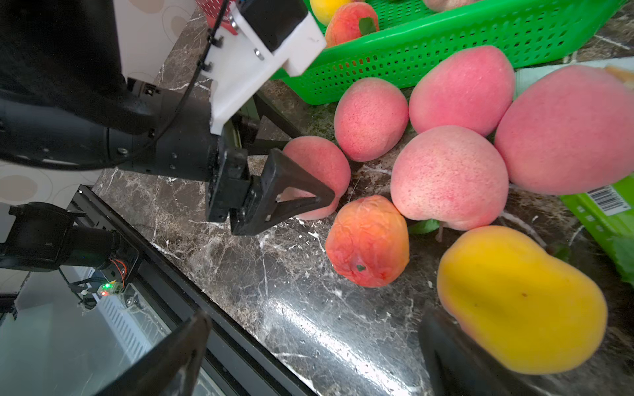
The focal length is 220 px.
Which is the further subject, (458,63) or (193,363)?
(458,63)

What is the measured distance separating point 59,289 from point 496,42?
806mm

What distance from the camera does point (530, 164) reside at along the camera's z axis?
0.506 ft

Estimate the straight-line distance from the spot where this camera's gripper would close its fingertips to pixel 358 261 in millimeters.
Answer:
87

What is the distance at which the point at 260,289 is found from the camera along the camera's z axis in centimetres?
27.5

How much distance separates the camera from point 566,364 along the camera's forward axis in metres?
0.115

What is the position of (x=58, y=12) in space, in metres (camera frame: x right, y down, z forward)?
(-0.084, -0.056, 0.072)

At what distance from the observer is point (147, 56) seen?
0.643m

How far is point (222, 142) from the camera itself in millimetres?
147

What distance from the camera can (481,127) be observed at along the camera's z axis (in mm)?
181

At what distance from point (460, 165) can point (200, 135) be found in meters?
0.176

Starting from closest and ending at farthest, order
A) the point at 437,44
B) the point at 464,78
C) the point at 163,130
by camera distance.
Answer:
1. the point at 163,130
2. the point at 464,78
3. the point at 437,44

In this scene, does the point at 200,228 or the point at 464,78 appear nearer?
the point at 464,78

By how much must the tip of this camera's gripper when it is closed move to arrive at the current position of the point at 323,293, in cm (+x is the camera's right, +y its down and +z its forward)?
(0.8, 4.8, 14.6)

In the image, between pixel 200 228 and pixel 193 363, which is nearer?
pixel 193 363

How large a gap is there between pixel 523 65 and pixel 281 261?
31.9 centimetres

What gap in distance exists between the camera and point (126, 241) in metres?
0.405

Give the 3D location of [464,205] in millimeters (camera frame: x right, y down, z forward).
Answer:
(100, 5, 149)

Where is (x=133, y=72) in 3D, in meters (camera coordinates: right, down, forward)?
(-0.518, -0.328, 0.626)

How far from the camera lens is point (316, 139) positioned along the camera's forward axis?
22.2cm

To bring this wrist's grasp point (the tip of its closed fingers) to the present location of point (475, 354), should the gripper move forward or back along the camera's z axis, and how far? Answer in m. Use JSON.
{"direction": "back", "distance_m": 0.027}

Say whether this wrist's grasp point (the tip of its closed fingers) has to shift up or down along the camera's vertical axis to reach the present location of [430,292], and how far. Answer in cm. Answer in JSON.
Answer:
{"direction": "down", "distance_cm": 3.1}

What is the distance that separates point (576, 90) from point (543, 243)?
10.7cm

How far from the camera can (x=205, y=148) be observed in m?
0.152

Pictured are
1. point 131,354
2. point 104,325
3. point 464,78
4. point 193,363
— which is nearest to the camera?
point 193,363

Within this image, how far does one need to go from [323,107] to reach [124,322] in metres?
0.442

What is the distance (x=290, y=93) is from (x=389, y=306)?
0.315m
